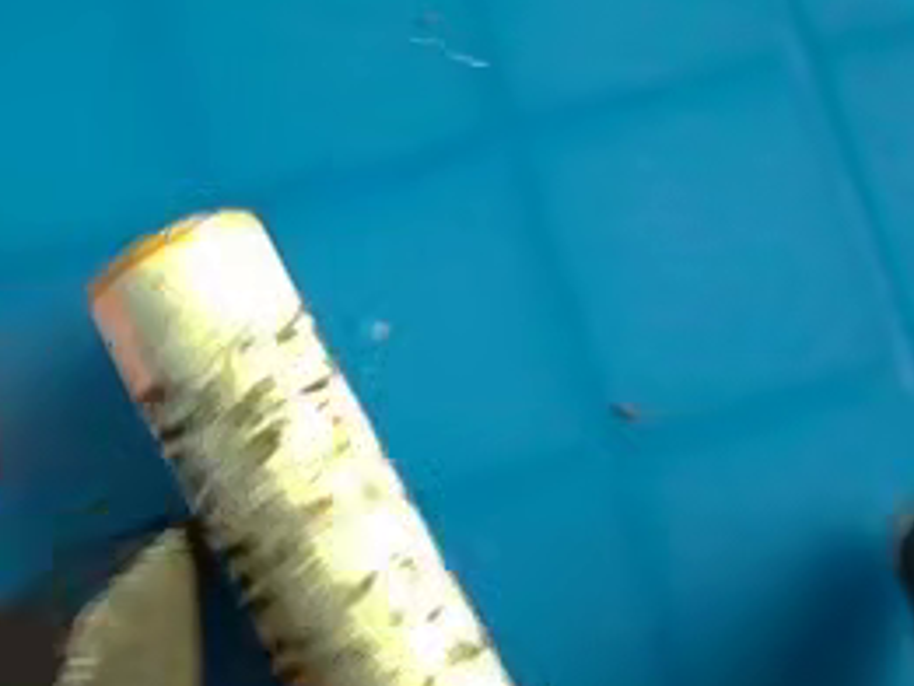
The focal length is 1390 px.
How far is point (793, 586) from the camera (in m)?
0.106
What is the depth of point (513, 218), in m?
0.108
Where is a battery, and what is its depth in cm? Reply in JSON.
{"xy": [323, 544], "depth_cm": 9.4}
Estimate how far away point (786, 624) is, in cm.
10.5
